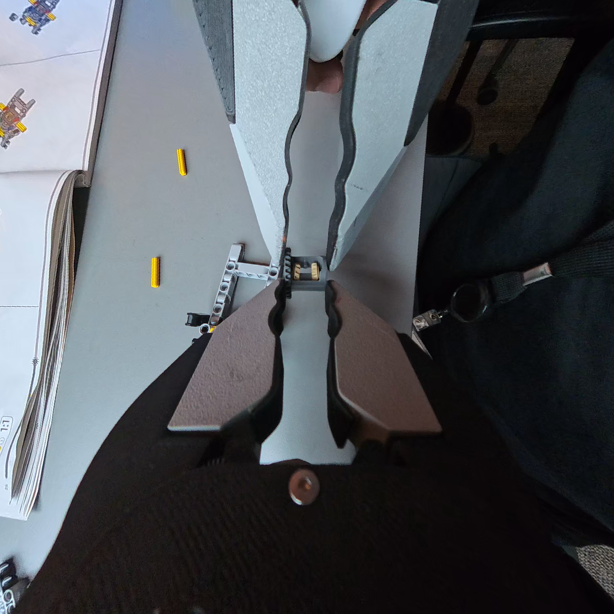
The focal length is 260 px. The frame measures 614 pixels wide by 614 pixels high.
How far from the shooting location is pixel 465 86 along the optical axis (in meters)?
0.934

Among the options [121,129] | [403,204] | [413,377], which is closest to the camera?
[413,377]

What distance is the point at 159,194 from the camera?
21.3 centimetres

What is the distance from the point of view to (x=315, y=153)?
0.658 ft

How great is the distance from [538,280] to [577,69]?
283 millimetres

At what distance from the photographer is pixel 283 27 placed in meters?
0.086

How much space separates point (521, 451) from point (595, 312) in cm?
10.0

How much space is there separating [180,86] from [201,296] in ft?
0.640

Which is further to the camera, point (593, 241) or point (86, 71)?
point (86, 71)

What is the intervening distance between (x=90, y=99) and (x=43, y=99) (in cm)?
5.1

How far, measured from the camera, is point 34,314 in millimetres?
196

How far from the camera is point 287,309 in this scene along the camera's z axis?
183 millimetres

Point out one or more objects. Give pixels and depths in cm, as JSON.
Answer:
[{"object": "small dark grey gear housing", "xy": [307, 282], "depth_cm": 14.0}, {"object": "black gear", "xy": [287, 275], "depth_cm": 13.9}, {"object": "grey table", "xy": [139, 299], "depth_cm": 19.9}]

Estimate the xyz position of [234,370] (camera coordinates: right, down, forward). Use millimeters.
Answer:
(-22, 20, 80)

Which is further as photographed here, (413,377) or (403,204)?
(403,204)

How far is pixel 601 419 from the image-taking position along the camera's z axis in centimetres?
12.3

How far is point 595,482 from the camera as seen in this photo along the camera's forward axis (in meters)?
0.128

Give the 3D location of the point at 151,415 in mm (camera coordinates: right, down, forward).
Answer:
(-40, 28, 66)
